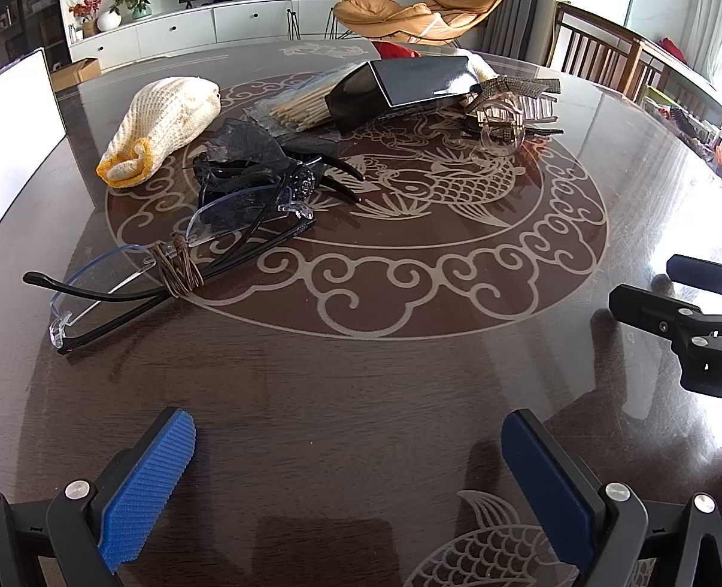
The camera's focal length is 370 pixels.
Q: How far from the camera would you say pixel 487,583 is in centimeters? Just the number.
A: 8.5
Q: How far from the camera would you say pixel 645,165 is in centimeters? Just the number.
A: 30.9
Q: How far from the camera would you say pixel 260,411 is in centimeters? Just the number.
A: 11.8
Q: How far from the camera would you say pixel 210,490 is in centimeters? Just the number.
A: 9.9
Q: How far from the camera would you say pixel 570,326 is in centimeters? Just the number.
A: 15.1
